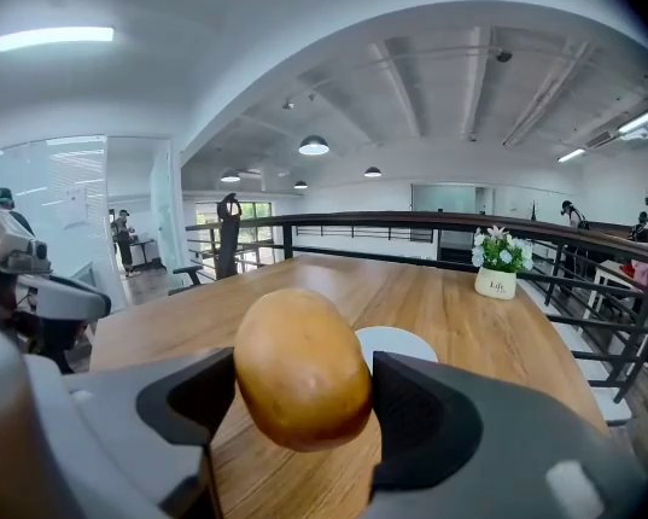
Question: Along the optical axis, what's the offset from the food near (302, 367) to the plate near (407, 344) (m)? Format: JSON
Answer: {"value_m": 0.22}

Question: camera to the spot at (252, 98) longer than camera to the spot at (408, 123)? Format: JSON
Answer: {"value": false}

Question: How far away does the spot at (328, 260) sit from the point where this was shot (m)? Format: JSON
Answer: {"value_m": 0.89}

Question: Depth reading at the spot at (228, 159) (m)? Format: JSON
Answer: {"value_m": 4.66}

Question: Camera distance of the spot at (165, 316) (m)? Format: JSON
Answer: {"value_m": 0.35}

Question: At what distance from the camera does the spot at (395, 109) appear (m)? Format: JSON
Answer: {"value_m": 3.44}

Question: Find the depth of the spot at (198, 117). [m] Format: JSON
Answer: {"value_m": 1.67}

